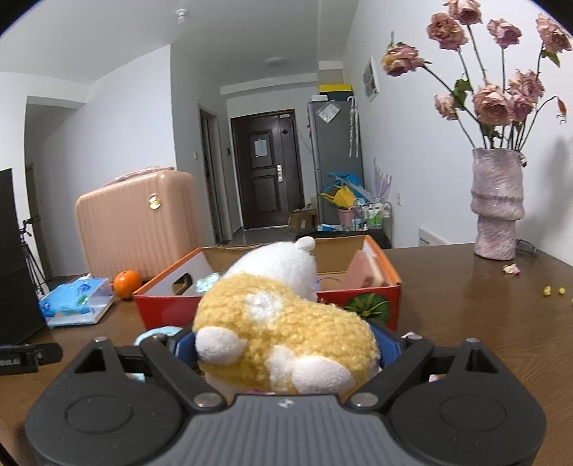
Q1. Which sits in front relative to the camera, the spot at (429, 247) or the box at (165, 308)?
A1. The box at (165, 308).

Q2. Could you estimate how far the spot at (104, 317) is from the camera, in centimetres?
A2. 40.1 centimetres.

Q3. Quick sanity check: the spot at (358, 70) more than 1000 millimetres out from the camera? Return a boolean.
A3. True

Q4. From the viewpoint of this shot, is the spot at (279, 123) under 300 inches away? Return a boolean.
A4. True

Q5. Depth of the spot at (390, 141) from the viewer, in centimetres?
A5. 177.1 centimetres.

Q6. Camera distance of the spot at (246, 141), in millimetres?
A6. 4493 millimetres.

